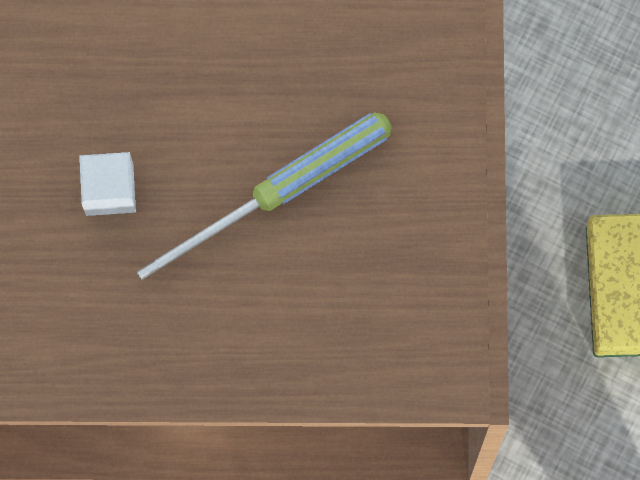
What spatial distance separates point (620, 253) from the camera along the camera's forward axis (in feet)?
5.456

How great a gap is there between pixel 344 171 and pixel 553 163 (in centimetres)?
57.9

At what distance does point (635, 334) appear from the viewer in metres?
1.649

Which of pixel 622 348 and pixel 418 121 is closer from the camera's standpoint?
pixel 418 121

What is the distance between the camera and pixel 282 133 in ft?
3.786

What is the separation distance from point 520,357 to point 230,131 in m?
0.565

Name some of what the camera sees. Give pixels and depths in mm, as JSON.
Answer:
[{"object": "cube", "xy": [107, 184], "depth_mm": 1124}]

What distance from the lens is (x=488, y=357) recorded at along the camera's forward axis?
1127 mm

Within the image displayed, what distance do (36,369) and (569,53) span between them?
0.703 m

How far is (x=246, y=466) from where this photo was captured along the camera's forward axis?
129.2 cm

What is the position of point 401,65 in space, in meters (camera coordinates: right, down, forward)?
(0.039, -0.083, 1.162)

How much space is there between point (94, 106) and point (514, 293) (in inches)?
23.17

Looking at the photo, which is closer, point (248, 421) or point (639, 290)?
point (248, 421)

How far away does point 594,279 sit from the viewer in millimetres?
1660

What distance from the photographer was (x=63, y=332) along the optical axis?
1.131 meters

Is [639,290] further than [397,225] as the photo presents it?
Yes

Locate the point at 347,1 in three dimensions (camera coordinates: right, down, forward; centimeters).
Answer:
(1.3, -11.5, 117.0)

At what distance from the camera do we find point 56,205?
1.146m
